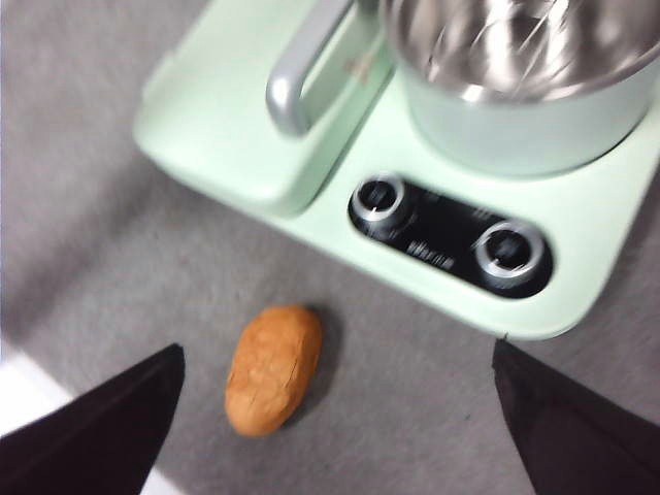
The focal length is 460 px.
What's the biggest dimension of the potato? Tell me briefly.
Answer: 8.8 centimetres, roughly.
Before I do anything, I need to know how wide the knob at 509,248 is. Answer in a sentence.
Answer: I'd estimate 3.7 centimetres.
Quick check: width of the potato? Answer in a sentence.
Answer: My estimate is 5.3 centimetres.
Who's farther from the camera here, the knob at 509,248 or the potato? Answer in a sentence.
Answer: The more distant is the potato.
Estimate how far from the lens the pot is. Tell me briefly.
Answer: Roughly 23.1 centimetres.
